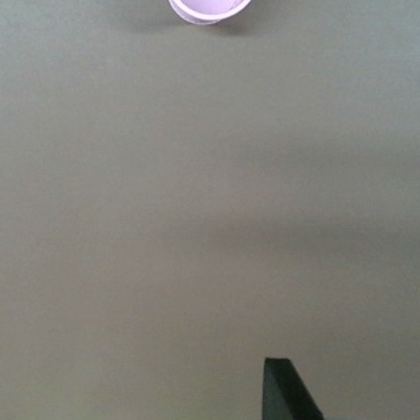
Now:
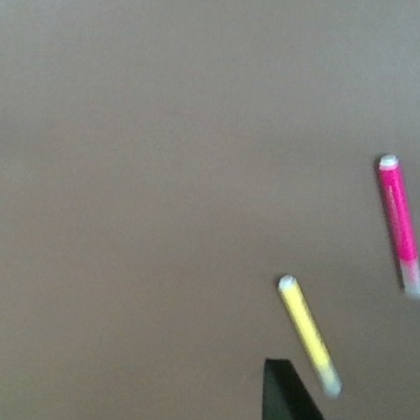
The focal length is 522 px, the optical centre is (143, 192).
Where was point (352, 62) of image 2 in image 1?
out of view
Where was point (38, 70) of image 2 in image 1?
[228, 106]
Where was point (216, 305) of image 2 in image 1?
[400, 252]
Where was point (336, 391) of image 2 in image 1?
out of view
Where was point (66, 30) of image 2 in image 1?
[245, 70]
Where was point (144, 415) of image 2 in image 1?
[358, 361]
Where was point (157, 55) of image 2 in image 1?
[318, 72]
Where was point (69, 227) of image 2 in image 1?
[272, 221]
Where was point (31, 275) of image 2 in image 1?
[247, 269]
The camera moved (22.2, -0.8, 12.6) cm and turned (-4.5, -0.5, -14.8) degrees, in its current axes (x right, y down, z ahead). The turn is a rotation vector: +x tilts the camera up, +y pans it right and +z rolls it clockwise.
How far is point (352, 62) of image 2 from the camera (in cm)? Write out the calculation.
Same point in image 1: out of view, so can't triangulate
Depth ≈ 42.4 cm
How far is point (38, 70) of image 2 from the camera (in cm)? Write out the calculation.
Same point in image 1: (228, 106)
Lens distortion: small
Corrected for the turn = (228, 106) rotated by (4.5, 0.5, 14.8) degrees = (259, 89)
Disparity in x = 259 - 38 = 221 px
Pixels from centre = 259 - 143 = 116 px
Depth = (focal length · move right - pixels from centre · move ahead) / disparity = (522 · 22.2 - 116 · 12.6) / 221 = (11588.4 - 1461.6) / 221 = 10126.8 / 221 = 45.8 cm
